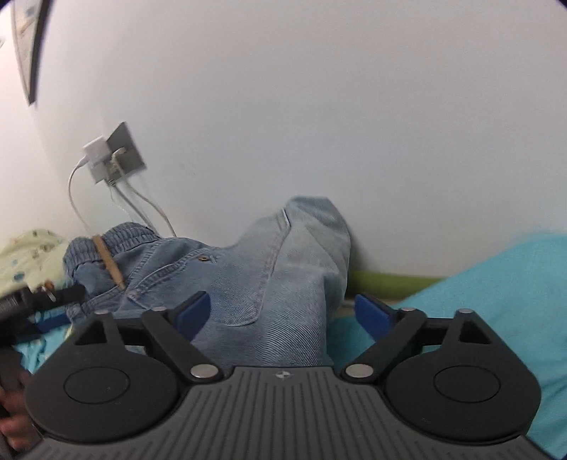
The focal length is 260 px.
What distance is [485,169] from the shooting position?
15.8cm

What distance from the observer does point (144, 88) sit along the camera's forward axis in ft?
0.932

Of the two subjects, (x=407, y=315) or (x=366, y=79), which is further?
(x=366, y=79)

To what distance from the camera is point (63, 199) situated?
3.375ft

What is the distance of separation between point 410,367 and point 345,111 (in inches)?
7.56

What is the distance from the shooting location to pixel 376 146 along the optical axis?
19.8 centimetres

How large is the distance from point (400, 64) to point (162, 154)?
321mm

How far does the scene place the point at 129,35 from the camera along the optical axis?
0.778 ft

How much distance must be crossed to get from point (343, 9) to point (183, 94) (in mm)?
201

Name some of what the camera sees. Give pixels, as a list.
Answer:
- pale patterned garment (28,258)
- jeans (255,280)

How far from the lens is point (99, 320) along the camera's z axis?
72mm

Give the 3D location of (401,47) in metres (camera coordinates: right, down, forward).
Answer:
(0.083, -0.132, 0.142)

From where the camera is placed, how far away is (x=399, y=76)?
157mm

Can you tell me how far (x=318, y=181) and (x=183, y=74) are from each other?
194mm

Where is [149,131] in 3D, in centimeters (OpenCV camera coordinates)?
(-19.6, -14.4, 32.7)

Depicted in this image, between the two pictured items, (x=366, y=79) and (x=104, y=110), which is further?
(x=104, y=110)

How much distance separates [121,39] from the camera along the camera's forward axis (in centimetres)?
24.7
